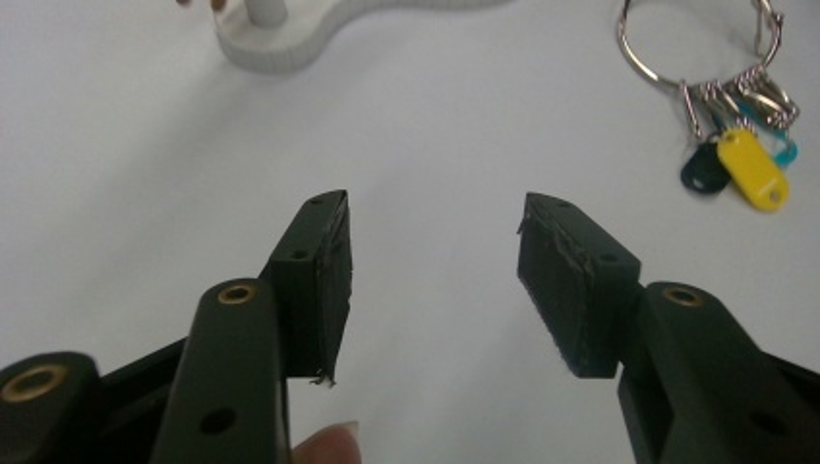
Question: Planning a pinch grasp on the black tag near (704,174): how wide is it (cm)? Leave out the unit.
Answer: 2.1

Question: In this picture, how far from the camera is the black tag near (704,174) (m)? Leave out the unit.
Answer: 0.214

